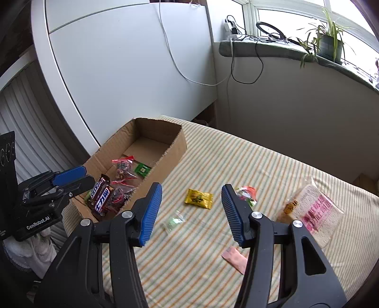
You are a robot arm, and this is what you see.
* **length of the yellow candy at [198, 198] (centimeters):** 4.7
